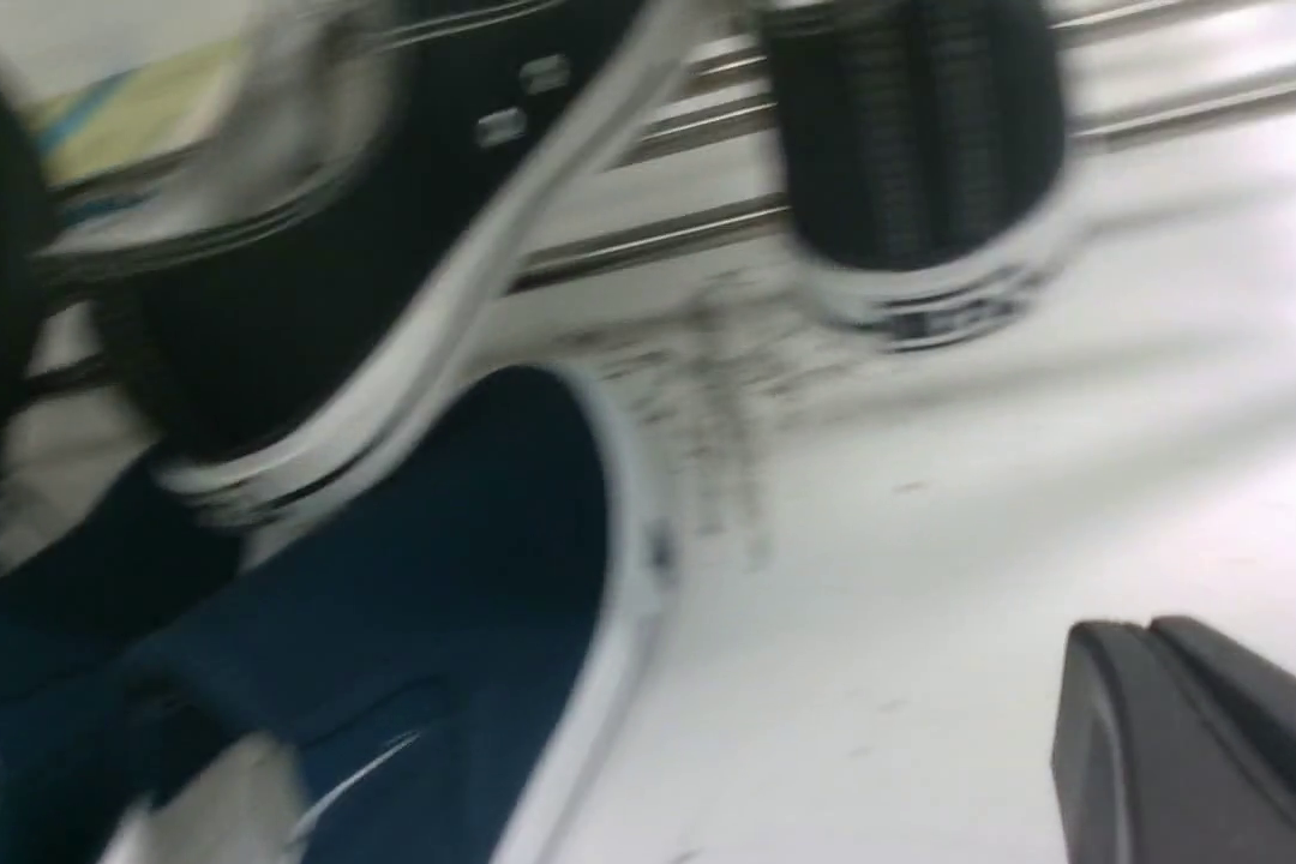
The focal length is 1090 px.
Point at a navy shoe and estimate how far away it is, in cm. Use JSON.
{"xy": [389, 688], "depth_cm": 25.1}
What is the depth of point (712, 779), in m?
0.27
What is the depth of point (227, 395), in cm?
25.3
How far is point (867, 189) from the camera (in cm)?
21.7
